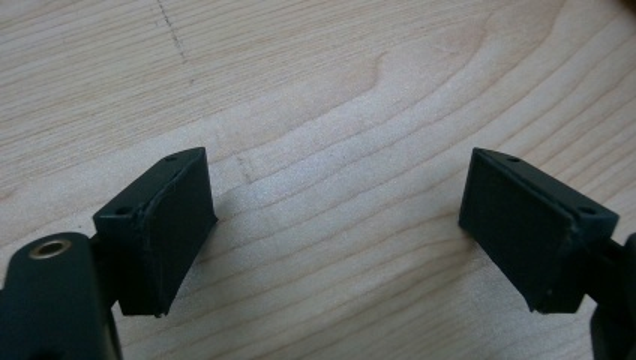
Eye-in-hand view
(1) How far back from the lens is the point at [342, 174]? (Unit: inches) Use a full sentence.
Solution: The distance from the camera to the point at [342, 174] is 4.4 inches.
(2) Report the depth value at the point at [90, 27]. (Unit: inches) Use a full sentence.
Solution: The distance between the camera and the point at [90, 27] comes out to 5.3 inches.
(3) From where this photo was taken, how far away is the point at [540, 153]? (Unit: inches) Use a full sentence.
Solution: Looking through the camera, the point at [540, 153] is about 4.6 inches away.
